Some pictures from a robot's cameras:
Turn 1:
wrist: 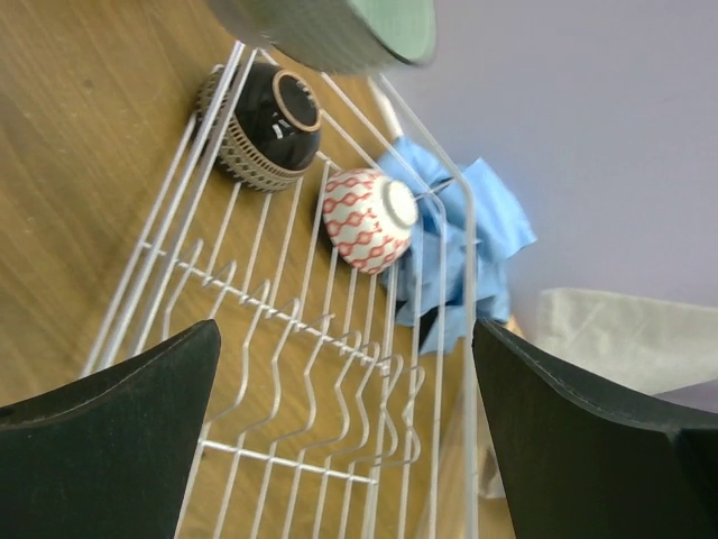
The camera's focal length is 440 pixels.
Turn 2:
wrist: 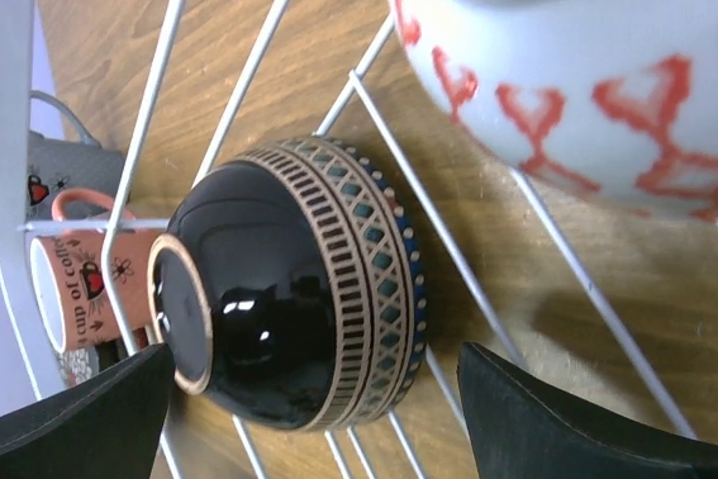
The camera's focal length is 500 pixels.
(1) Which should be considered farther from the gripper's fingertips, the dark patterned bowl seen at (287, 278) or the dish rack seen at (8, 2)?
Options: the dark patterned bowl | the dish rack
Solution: the dish rack
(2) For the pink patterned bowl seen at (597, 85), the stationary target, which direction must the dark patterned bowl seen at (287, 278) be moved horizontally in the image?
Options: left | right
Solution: right
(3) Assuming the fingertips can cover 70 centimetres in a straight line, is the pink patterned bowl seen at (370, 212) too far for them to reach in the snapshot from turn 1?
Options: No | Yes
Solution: No
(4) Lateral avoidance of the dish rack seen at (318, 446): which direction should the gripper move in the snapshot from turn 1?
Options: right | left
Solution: right
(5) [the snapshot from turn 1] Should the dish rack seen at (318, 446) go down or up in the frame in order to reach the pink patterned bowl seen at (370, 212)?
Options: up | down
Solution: up
